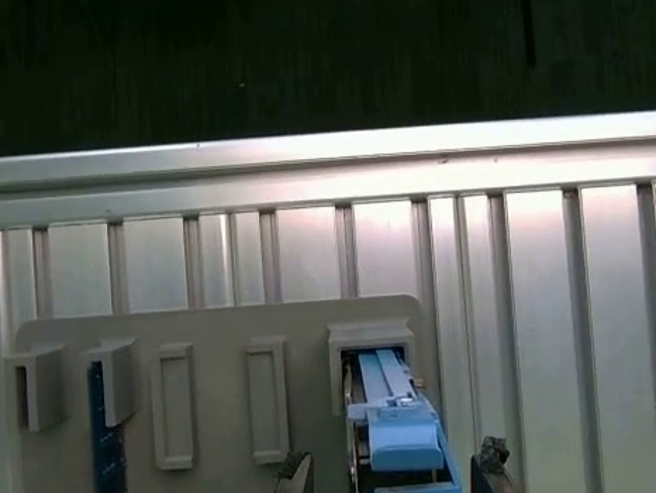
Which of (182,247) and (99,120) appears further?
(99,120)

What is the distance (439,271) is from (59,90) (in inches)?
41.59

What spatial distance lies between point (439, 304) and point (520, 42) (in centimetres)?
95.4

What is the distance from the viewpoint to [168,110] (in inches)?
43.08

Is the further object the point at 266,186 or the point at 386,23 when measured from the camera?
the point at 386,23

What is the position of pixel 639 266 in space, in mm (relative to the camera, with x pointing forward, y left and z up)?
(282, -163, -11)

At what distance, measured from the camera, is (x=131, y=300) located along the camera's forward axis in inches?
11.47

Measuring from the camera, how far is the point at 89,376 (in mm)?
257

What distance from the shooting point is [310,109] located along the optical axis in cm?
108.2

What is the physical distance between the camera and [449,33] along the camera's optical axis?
1077mm

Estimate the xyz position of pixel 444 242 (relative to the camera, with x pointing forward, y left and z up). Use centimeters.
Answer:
(28.7, -6.0, 0.2)

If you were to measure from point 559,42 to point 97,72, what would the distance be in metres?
0.91

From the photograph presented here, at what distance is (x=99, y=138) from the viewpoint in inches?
43.34

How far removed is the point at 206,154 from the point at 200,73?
87.2 cm

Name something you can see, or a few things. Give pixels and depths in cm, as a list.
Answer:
- disk (408,458): 12.8 cm

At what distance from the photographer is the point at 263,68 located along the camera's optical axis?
1.09m

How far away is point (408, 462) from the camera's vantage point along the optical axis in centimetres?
12.8
